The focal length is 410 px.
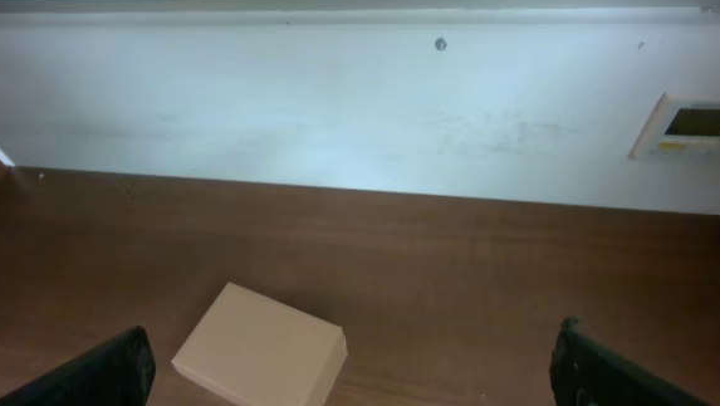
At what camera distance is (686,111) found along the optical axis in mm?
630

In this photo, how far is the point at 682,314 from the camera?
0.661 m

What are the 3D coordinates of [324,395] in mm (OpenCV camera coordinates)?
(-51, 276, 585)

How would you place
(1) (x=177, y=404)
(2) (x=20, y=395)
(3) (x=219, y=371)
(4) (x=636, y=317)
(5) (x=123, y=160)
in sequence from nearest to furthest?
(2) (x=20, y=395), (3) (x=219, y=371), (1) (x=177, y=404), (4) (x=636, y=317), (5) (x=123, y=160)

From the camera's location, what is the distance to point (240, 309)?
0.591 meters

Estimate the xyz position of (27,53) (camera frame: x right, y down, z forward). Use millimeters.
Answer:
(-628, -282, 747)

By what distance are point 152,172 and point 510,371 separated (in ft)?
2.826

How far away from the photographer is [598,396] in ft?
0.258

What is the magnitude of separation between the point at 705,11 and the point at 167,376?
91.6 cm

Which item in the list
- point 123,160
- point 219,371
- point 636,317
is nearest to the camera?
point 219,371

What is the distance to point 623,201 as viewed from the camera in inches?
31.40

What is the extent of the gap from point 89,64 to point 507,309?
34.28 inches

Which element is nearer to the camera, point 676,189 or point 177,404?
point 177,404

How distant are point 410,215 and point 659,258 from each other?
450 mm

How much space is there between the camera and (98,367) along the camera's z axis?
0.244ft

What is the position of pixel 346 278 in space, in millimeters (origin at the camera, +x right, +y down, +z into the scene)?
(-25, 136, 741)

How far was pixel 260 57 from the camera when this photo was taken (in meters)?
0.682

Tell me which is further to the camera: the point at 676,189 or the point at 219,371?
the point at 676,189

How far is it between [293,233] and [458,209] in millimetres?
337

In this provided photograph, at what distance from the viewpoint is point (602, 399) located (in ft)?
0.255

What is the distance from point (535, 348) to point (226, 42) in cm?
70.0

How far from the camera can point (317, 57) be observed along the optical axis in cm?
66.5

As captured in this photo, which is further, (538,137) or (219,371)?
(538,137)
